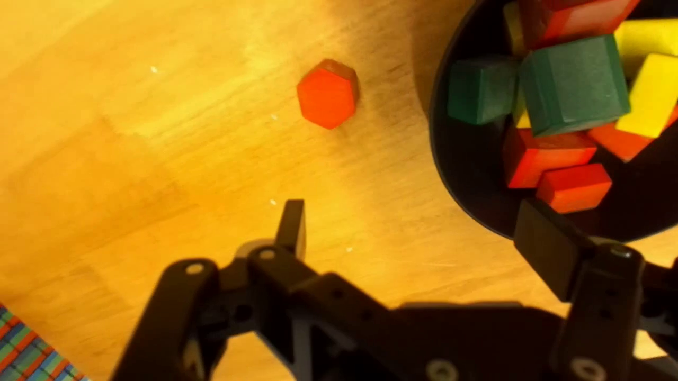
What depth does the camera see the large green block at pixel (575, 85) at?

~18.2 cm

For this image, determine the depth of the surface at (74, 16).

~26.3 cm

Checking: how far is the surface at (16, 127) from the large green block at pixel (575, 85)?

~38.9 cm

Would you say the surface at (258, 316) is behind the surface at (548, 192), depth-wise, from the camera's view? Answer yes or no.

no

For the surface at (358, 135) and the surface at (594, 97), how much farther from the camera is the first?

~9.8 cm

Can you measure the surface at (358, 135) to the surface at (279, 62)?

~7.3 cm

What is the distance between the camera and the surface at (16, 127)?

~31.0 cm

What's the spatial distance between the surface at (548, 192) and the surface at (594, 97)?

~6.7 cm

